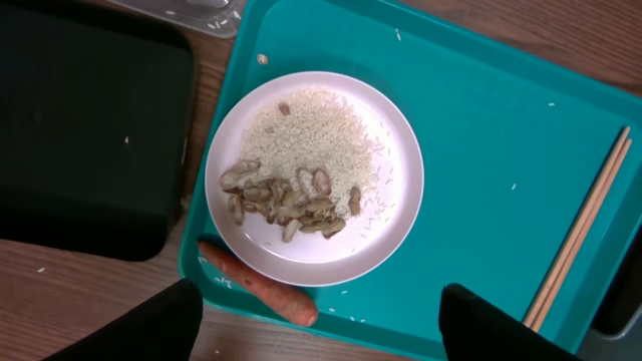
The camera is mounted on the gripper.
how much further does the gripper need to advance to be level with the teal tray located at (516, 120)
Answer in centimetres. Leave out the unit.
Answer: 22.6
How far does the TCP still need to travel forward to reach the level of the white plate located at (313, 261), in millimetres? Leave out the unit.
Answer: 174
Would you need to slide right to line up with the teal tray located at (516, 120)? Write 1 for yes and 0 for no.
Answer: 1
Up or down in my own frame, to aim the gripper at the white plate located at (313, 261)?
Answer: down
